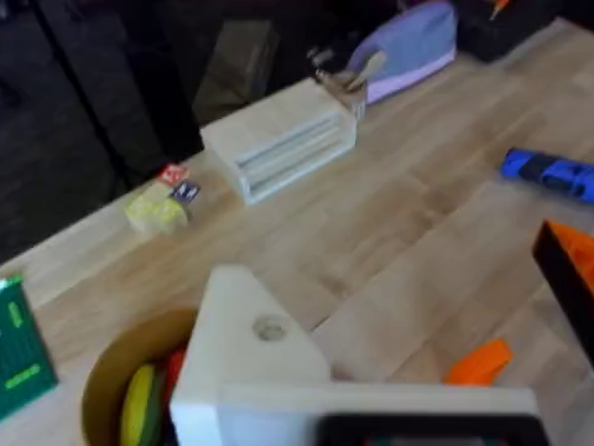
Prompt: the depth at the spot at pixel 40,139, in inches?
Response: 82.5 in.

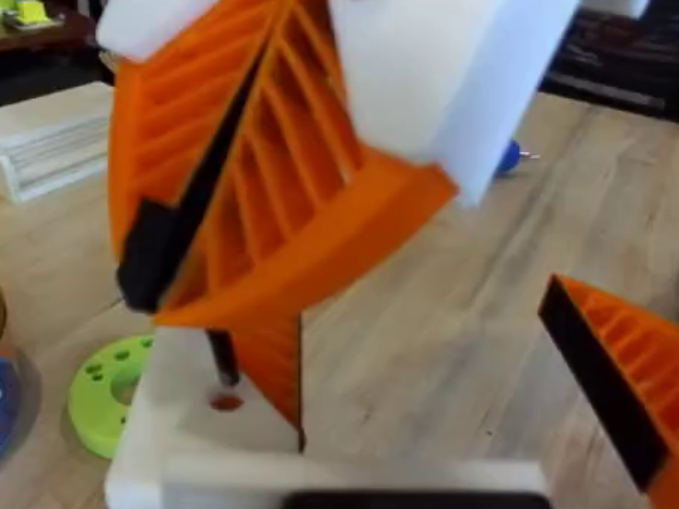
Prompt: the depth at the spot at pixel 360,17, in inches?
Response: 3.9 in.

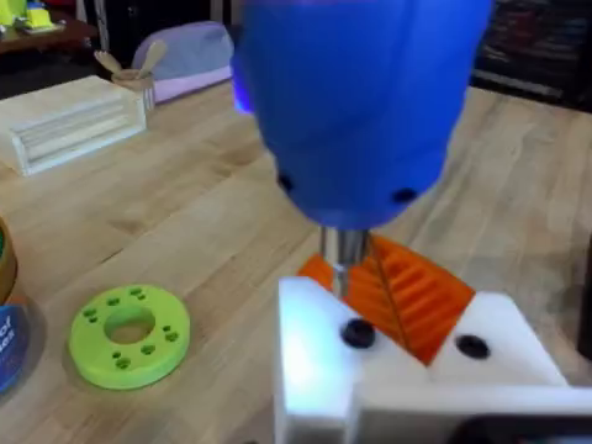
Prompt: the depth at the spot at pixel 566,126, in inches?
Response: 30.3 in.

